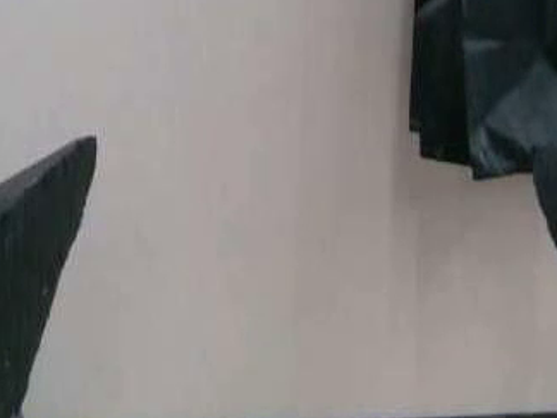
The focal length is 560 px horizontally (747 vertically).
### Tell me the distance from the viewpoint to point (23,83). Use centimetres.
54.2cm

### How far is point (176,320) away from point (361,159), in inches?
10.1in

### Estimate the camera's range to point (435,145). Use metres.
0.510m

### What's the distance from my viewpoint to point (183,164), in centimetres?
58.4cm

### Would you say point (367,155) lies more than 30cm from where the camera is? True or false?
true

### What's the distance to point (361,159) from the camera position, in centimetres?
59.2cm

